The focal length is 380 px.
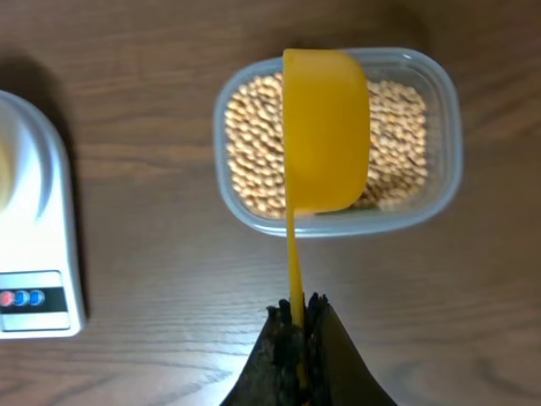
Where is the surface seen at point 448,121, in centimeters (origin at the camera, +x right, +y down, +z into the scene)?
(11.4, -5.2, 23.3)

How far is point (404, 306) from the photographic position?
31.1 cm

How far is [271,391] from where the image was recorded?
0.06m

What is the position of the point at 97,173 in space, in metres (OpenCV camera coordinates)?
(-0.155, -0.026, 0.344)

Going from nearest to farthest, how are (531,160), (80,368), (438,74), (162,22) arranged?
(438,74) < (531,160) < (162,22) < (80,368)

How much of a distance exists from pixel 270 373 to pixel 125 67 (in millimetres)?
334

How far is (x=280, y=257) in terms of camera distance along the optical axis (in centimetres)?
32.5

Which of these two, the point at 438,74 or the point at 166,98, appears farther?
the point at 166,98

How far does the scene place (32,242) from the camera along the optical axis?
33.0 centimetres

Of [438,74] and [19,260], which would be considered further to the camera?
[19,260]

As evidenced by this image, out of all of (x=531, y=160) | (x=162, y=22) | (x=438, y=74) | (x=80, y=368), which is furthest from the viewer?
(x=80, y=368)

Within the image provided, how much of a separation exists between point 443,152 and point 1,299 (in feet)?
1.26

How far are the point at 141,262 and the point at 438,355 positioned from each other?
271mm

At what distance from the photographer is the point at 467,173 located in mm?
300

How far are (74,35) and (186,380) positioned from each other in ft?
1.07

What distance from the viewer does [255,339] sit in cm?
33.0

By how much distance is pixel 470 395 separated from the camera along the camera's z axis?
1.004 ft

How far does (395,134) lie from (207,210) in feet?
0.56

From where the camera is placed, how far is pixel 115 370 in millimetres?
349

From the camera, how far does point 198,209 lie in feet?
1.09

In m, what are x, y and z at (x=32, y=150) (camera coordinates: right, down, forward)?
(-0.192, -0.043, 0.311)

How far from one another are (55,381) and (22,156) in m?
0.21
